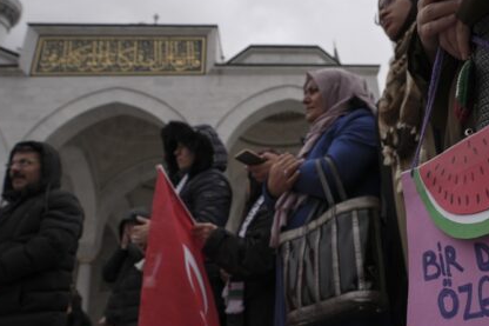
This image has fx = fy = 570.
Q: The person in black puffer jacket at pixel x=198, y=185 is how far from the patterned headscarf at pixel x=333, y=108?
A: About 0.83 m.
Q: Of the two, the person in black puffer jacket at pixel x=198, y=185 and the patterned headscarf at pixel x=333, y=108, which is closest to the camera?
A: The patterned headscarf.
